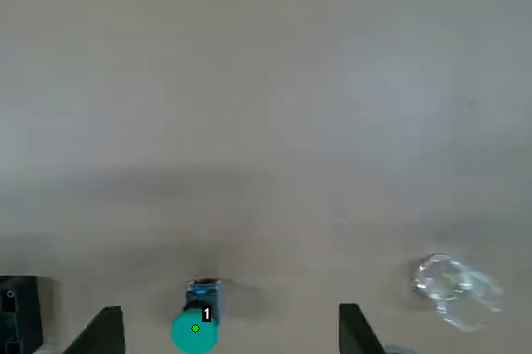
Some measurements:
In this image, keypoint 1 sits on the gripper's left.
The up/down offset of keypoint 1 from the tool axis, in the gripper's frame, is 3 inches down.
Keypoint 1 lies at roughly 12 inches from the camera.
